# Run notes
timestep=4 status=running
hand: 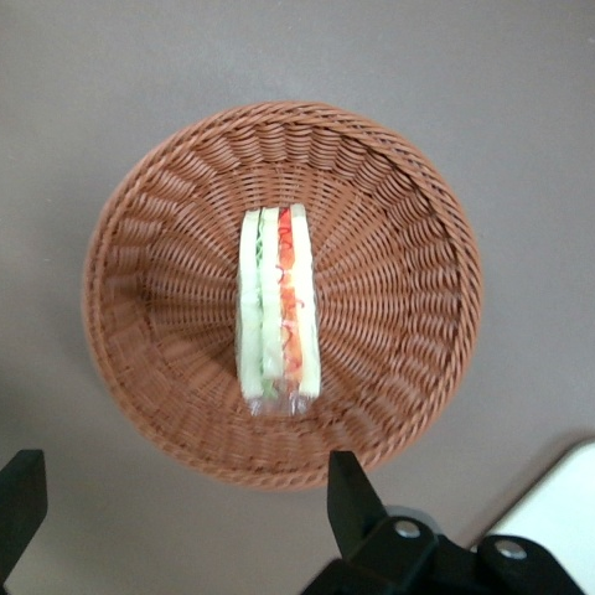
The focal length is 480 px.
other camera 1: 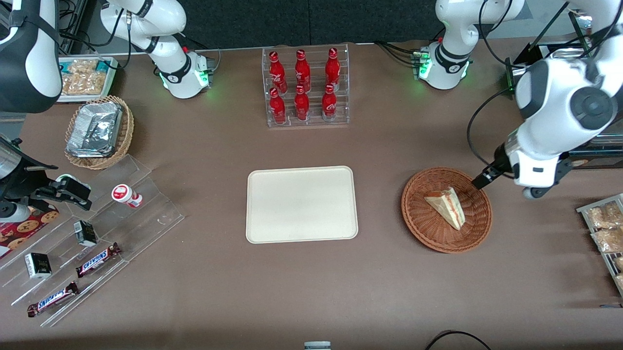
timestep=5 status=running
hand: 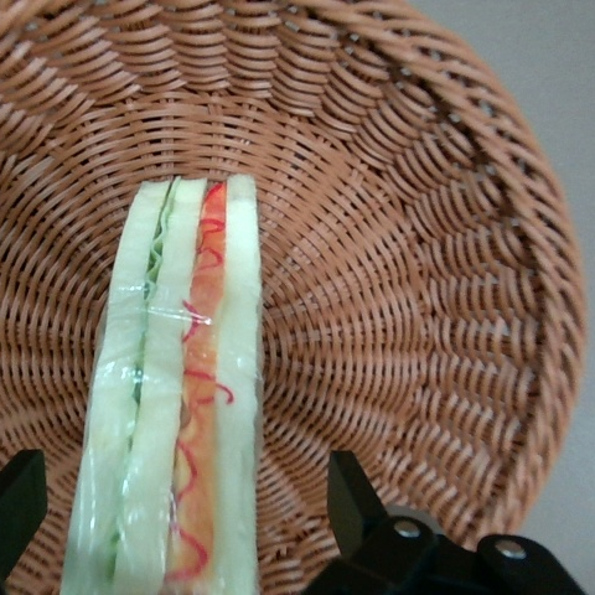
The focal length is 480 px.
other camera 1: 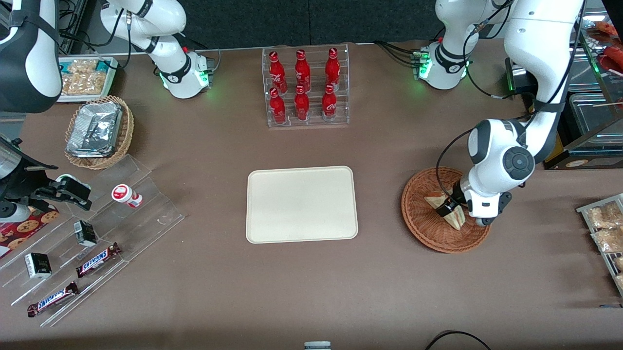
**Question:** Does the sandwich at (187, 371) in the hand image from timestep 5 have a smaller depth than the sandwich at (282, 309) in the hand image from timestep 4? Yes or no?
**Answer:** Yes.

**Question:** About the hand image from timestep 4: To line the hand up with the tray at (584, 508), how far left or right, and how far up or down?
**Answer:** Right: 13.2 inches; down: 6.9 inches.

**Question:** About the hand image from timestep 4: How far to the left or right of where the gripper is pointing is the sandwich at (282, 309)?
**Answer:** Right: 1.9 inches.

